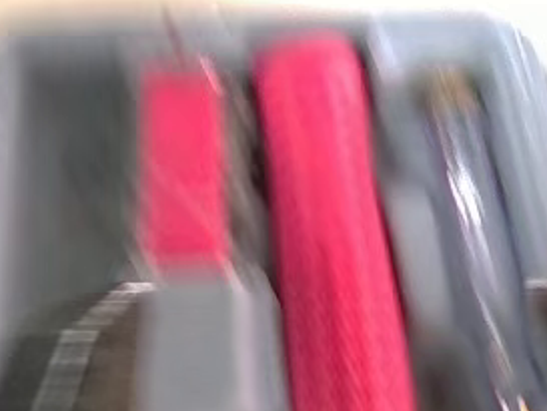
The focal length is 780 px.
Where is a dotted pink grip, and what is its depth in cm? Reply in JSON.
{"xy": [341, 315], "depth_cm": 13.9}
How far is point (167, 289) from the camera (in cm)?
13.9
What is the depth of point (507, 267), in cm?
14.8
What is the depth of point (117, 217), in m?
0.15
